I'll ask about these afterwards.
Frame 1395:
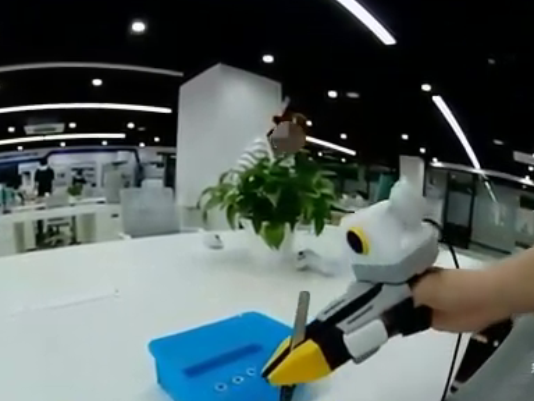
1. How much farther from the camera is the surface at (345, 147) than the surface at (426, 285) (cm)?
519.7
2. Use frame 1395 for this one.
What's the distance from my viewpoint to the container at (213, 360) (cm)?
32.4
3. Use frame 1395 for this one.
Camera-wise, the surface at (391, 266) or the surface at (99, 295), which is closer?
surface at (391, 266)
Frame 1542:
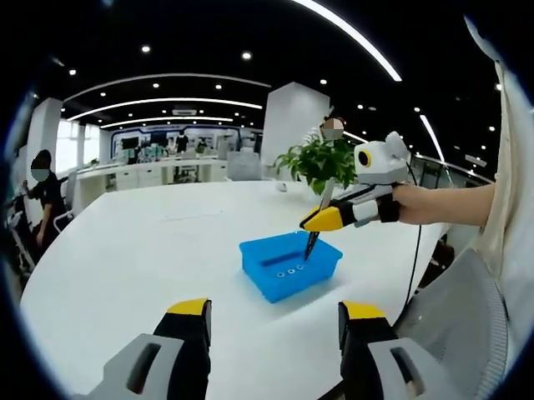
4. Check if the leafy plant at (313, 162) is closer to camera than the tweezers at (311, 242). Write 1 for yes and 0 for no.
0
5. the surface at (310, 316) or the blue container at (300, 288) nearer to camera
surface at (310, 316)
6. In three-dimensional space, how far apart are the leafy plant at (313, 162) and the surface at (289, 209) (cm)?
23.4
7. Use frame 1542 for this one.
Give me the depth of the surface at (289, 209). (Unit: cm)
71.8
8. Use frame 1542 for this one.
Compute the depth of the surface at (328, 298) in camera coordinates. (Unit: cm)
27.7
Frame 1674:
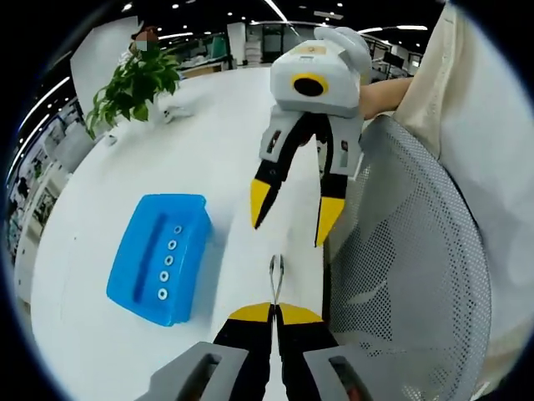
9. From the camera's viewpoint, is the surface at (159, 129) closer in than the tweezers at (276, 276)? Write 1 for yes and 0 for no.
0
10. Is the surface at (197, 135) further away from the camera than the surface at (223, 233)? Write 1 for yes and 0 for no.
1
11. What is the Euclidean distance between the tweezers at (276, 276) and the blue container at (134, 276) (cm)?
21.2
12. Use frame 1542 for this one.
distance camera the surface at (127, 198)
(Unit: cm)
63.4
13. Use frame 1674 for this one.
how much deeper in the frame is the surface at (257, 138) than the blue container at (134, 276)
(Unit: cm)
19.9
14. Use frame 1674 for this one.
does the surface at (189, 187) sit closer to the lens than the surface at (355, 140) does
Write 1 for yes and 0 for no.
0
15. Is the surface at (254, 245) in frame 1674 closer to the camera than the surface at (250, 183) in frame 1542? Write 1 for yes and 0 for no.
1
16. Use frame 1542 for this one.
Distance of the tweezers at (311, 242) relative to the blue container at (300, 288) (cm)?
9.9
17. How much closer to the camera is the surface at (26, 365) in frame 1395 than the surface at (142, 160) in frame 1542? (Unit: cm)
355.4
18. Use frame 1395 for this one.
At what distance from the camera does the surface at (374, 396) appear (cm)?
28.1
